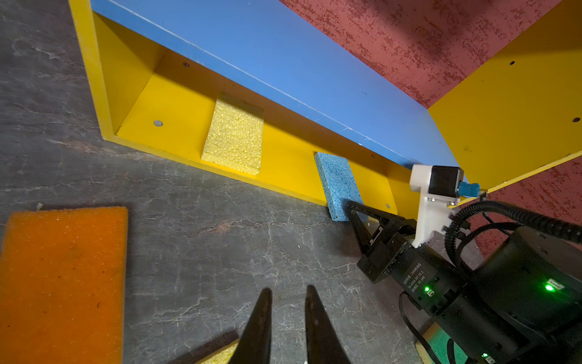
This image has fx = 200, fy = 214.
sideways move to the orange sponge at (62, 276) (centimetres; count left as positive):
+16.6
the blue sponge at (337, 185) side relative to gripper (left/right):
right
TCP correction for the yellow sponge at (233, 135) (centimetres; positive means left and down):
[+7.7, -1.1]
fingertip plane to the yellow sponge at (233, 135) (centimetres):
22.1
